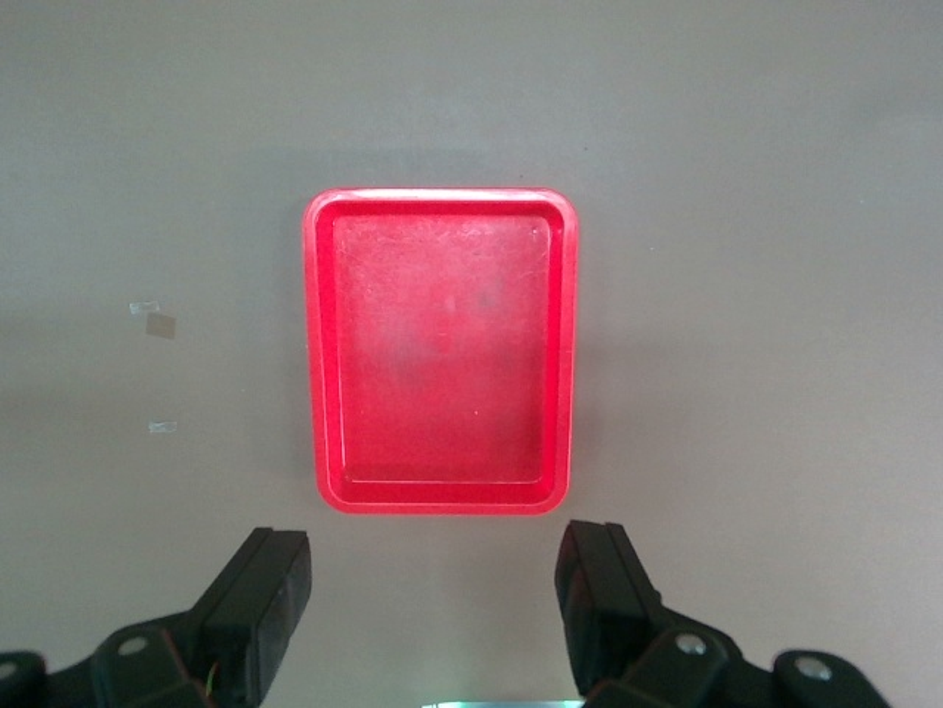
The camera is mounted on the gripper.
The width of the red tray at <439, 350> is 26.7 cm.
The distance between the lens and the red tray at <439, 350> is 59.7 cm.
